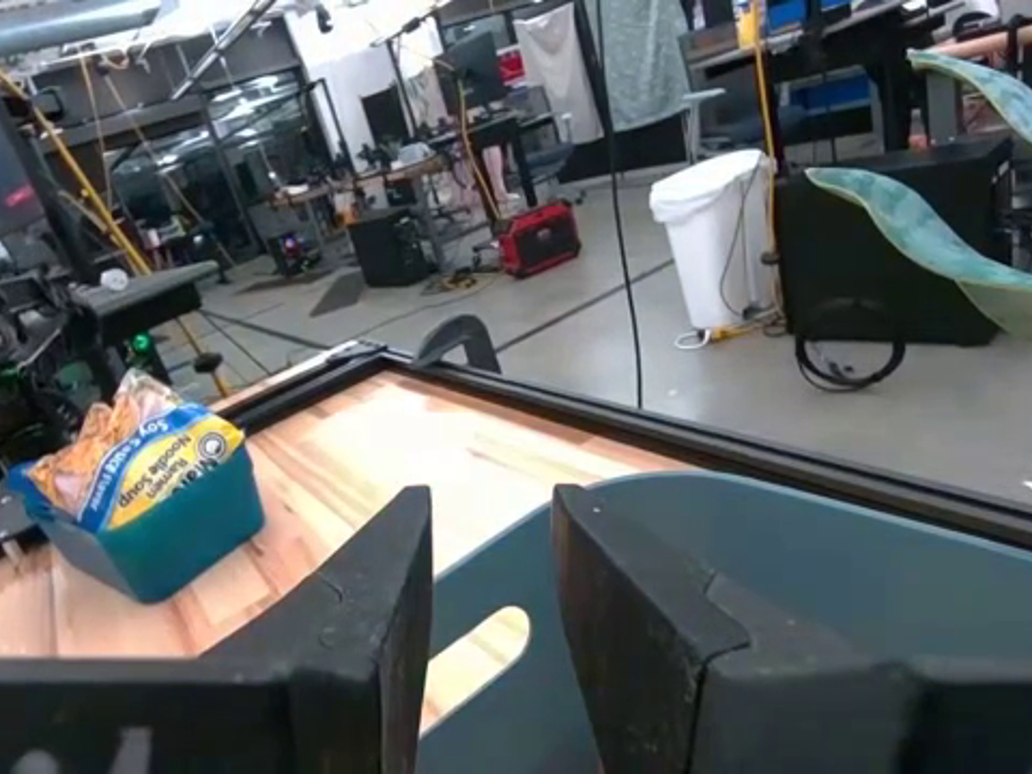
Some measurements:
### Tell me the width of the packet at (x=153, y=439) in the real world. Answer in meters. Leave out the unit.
0.109

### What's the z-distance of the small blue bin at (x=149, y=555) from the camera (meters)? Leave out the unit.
0.478

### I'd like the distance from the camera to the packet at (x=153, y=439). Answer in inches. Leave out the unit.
19.4

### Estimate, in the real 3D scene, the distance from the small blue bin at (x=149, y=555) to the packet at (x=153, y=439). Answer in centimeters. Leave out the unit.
8.1

